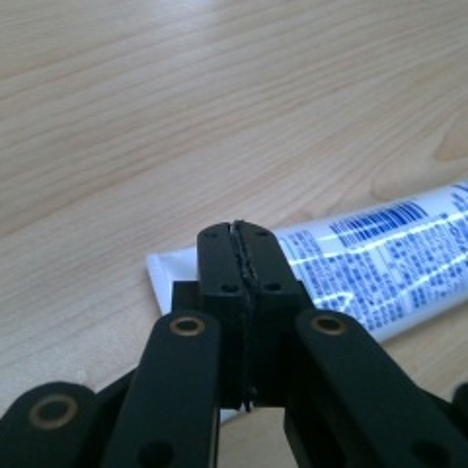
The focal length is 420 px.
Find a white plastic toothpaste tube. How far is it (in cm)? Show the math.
Pixel: (389, 262)
Opposite edges: (427, 192), (457, 303)
Size in pixels = √((457 - 427)² + (303 - 192)²) = 115 px
Real size ≈ 4.2 cm
Distance = focal length × real size / size in pixels = 420 × 4.2 / 115 = 15.3 cm
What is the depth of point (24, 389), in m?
0.139
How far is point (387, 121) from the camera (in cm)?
20.7
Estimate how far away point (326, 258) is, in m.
0.143
